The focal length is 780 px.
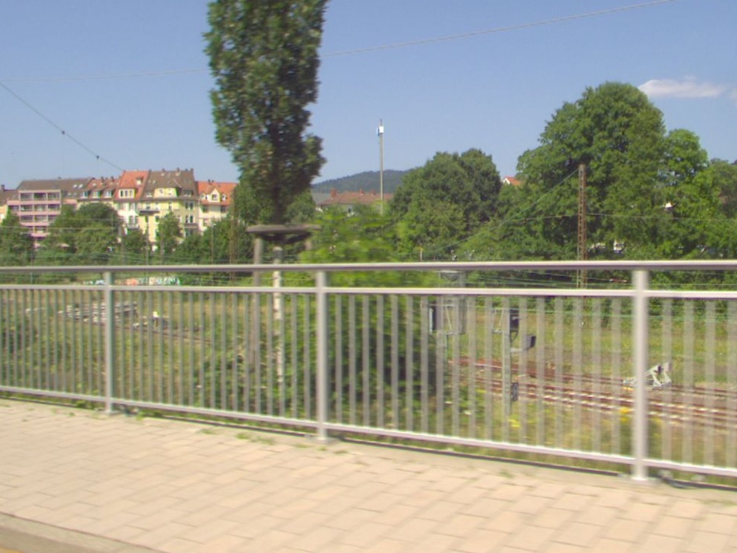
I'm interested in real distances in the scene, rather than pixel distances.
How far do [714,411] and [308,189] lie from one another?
36166 millimetres

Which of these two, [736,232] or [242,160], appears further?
[736,232]

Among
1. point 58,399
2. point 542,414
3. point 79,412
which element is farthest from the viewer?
point 542,414

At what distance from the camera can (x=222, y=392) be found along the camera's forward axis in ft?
26.3

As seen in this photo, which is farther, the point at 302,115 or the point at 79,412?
the point at 302,115

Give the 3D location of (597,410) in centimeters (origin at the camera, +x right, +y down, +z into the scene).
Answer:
(1177, 662, 3889)

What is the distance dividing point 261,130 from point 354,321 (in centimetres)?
207

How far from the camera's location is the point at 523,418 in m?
36.0

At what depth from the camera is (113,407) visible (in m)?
7.39

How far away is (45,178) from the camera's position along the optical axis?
27.4 ft

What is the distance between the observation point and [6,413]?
7.54 metres

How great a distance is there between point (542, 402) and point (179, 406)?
35528 millimetres

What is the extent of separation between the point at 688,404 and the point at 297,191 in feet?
121

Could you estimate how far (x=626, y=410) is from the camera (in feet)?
130

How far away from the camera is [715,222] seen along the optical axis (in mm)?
73754

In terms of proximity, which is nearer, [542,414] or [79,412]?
[79,412]

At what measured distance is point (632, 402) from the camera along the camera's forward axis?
40641mm

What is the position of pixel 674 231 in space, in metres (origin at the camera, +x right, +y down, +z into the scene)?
(31.52, -4.45, 76.93)

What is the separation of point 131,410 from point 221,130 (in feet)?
9.28

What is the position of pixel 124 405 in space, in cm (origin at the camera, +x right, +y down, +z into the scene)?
(-217, 111, 731)

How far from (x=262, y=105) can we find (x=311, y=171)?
79 cm

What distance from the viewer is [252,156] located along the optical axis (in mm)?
7840

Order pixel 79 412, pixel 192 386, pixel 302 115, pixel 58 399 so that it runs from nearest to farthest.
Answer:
pixel 192 386 < pixel 79 412 < pixel 302 115 < pixel 58 399
